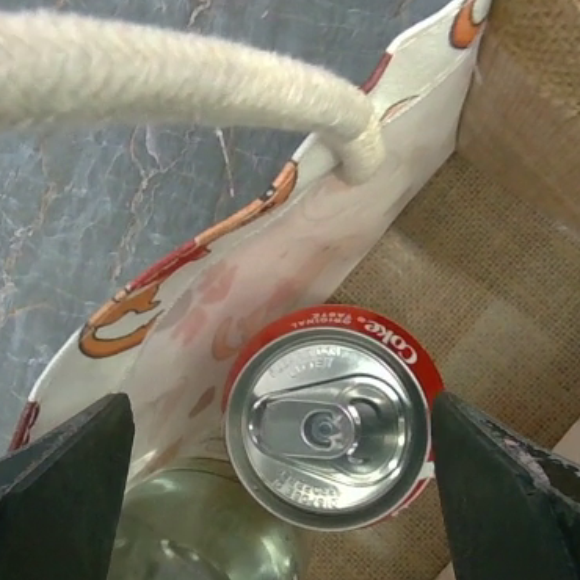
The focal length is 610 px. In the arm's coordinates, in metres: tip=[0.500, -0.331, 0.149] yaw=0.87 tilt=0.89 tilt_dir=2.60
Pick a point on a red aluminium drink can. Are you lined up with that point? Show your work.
Red aluminium drink can: pixel (328, 430)
Where the gripper would land, going straight down: (289, 393)
Error right in the picture ~ 0.011 m
Error up in the picture ~ -0.009 m
Picture right, in the arm's axes = (cos(yaw), sin(yaw)) = (cos(0.87), sin(0.87)) = (0.645, 0.764)
Picture up, in the arm's axes = (-sin(yaw), cos(yaw)) = (-0.764, 0.645)
Move = error right * picture right + error up * picture up = 0.011 * (0.645, 0.764) + (-0.009) * (-0.764, 0.645) = (0.014, 0.003) m
Target = tip + move = (0.500, -0.331) + (0.014, 0.003) = (0.514, -0.328) m
Length of the move = sqrt(0.014**2 + 0.003**2) = 0.014 m
Lined up (within 0.02 m)? 0.014 < 0.02, so yes
